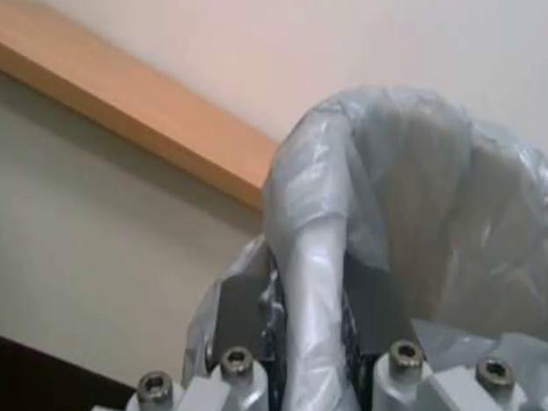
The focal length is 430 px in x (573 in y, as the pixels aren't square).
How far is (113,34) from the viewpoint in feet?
1.946

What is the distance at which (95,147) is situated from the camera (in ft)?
1.007

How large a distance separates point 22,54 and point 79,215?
0.294ft

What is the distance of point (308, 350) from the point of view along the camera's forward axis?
0.111 metres

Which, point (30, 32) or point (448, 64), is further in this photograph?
point (448, 64)

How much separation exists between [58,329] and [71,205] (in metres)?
0.077

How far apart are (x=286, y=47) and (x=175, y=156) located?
380mm

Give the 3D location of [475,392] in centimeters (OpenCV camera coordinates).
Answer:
(3.9, 2.8, 8.3)

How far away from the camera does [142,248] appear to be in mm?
330

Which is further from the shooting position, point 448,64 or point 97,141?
point 448,64

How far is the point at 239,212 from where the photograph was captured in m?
0.336

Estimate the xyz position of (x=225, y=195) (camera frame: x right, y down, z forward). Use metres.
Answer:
(-0.037, -0.005, 0.331)

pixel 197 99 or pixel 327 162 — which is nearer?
pixel 327 162

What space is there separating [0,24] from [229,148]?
0.192m

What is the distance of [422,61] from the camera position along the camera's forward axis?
2.269 ft

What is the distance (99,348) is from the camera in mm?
340

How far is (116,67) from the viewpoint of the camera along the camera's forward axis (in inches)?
17.64
